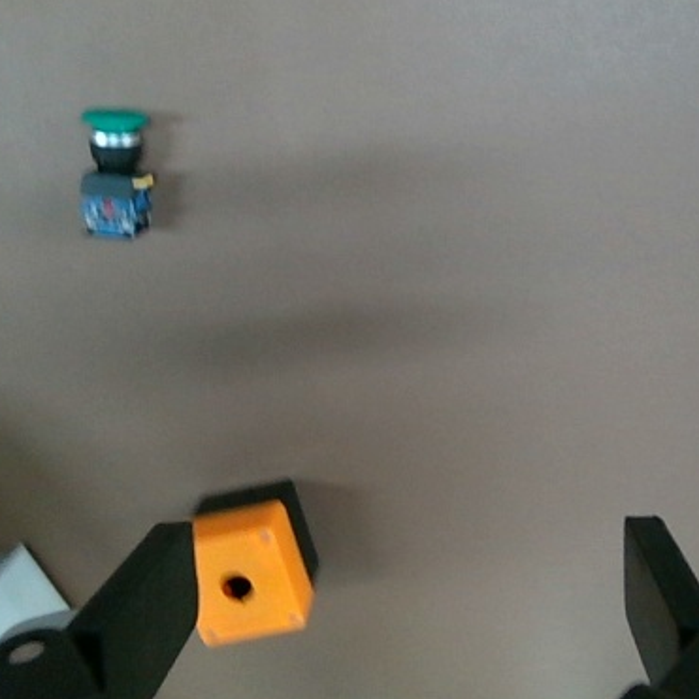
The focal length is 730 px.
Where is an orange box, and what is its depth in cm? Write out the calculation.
Location: (255, 585)
Opposite edges: (235, 509), (260, 635)
Apparent span = sqrt((260 - 235)**2 + (635 - 509)**2) = 128 px
True span ~ 8.5 cm
Distance from the camera = focal length * true span / apparent span = 730 * 8.5 / 128 = 48.5 cm
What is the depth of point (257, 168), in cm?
47.5
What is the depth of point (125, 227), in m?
0.457
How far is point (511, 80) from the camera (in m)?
0.461
